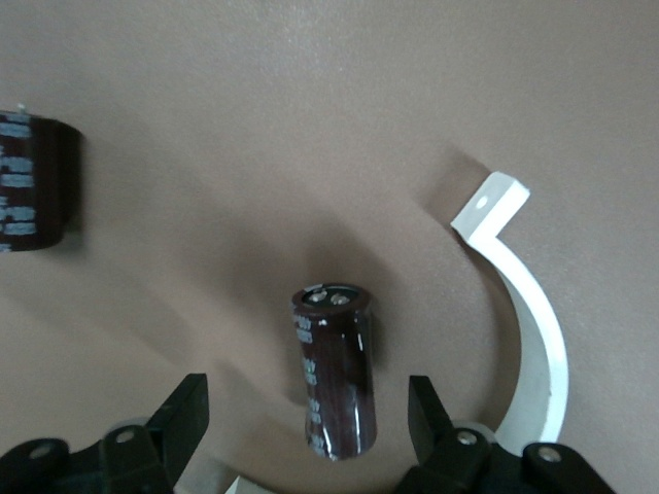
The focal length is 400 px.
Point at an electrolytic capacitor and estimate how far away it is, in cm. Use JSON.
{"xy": [333, 311], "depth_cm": 13.7}
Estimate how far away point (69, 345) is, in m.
0.172
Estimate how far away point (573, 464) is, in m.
0.097
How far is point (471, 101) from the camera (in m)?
0.142
